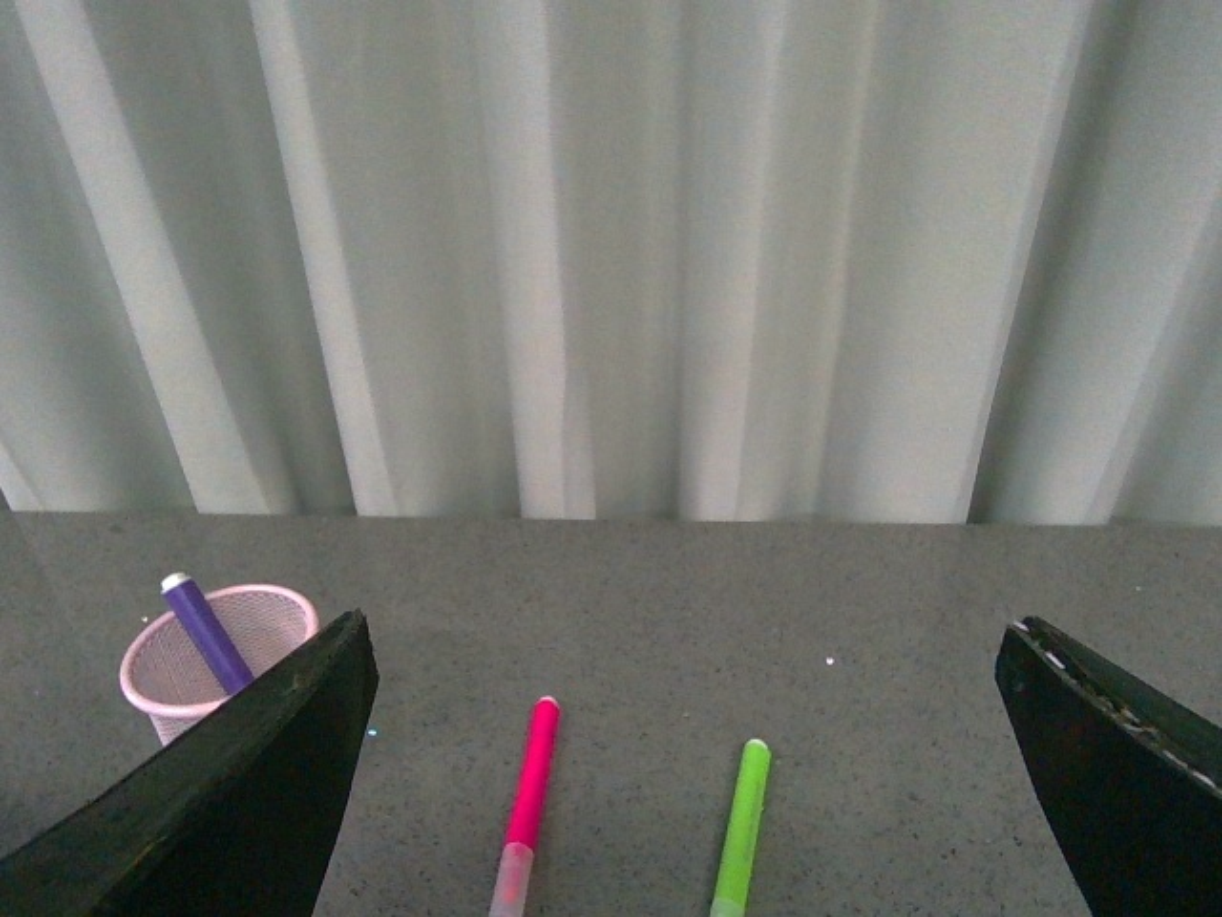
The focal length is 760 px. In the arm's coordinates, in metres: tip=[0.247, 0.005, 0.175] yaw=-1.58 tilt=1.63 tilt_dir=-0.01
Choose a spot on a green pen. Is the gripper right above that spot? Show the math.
Green pen: at (753, 772)
Spot straight below the gripper: below the image
Error right in the image ≈ 0.059 m
Error up in the image ≈ 0.213 m
Image right, in the arm's axes = (cos(yaw), sin(yaw)) = (cos(-1.58), sin(-1.58)) = (-0.009, -1.000)
Image up, in the arm's axes = (-sin(yaw), cos(yaw)) = (1.000, -0.009)
Move = error right × image right + error up × image up = 0.059 × (-0.009, -1.000) + 0.213 × (1.000, -0.009) = (0.212, -0.061) m
Target = tip + move = (0.247, 0.005) + (0.212, -0.061) = (0.459, -0.056) m
Distance to move = √(0.212² + (-0.061)²) = 0.221 m
Lined up (within 0.02 m)? 0.221 ≥ 0.02, so no
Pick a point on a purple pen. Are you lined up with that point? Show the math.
Purple pen: at (180, 591)
Spot straight below the gripper: below the image
Error right in the image ≈ -0.241 m
Error up in the image ≈ 0.243 m
Image right, in the arm's axes = (cos(yaw), sin(yaw)) = (cos(-1.58), sin(-1.58)) = (-0.009, -1.000)
Image up, in the arm's axes = (-sin(yaw), cos(yaw)) = (1.000, -0.009)
Move = error right × image right + error up × image up = -0.241 × (-0.009, -1.000) + 0.243 × (1.000, -0.009) = (0.245, 0.239) m
Target = tip + move = (0.247, 0.005) + (0.245, 0.239) = (0.492, 0.244) m
Distance to move = √(0.245² + 0.239²) = 0.342 m
Lined up (within 0.02 m)? 0.342 ≥ 0.02, so no
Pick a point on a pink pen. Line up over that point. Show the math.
Pink pen: at (545, 717)
Spot straight below the gripper: below the image
Error right in the image ≈ -0.057 m
Error up in the image ≈ 0.252 m
Image right, in the arm's axes = (cos(yaw), sin(yaw)) = (cos(-1.58), sin(-1.58)) = (-0.009, -1.000)
Image up, in the arm's axes = (-sin(yaw), cos(yaw)) = (1.000, -0.009)
Move = error right × image right + error up × image up = -0.057 × (-0.009, -1.000) + 0.252 × (1.000, -0.009) = (0.253, 0.055) m
Target = tip + move = (0.247, 0.005) + (0.253, 0.055) = (0.500, 0.060) m
Distance to move = √(0.253² + 0.055²) = 0.259 m
Lined up to begin with (within 0.02 m)? 0.259 ≥ 0.02, so no
